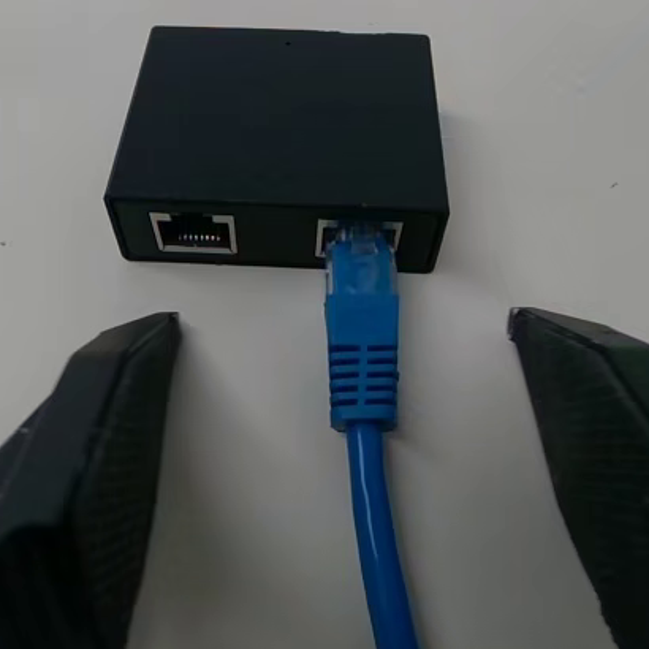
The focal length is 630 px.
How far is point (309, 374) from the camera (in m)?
0.10
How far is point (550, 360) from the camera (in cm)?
8.4
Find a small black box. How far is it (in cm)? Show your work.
Location: (268, 136)
Opposite edges: (121, 141), (442, 154)
Size in the image = √((442 - 121)² + (154 - 141)²) = 321 px
Actual size ≈ 5.4 cm
Depth = focal length · actual size / size in the image = 630 · 5.4 / 321 = 10.6 cm
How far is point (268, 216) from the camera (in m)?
0.10
